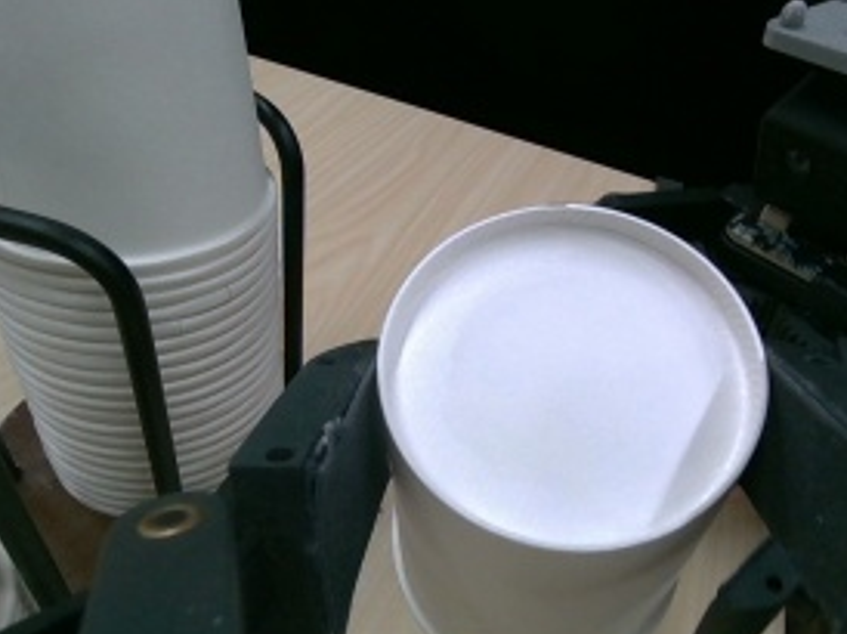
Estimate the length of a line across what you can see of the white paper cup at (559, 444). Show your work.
Actual size ≈ 4.6 cm
Edge pixels: (382, 348), (705, 524)
Apparent size = √((705 - 382)² + (524 - 348)²) = 368 px
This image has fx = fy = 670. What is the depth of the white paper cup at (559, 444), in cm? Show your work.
Depth = focal length · actual size / apparent size = 670 · 4.6 / 368 = 8.4 cm
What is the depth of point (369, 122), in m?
0.491
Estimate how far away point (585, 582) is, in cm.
8.4
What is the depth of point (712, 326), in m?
0.094
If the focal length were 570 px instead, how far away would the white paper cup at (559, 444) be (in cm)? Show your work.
Depth = focal length · actual size / apparent size = 570 · 4.6 / 368 = 7.1 cm
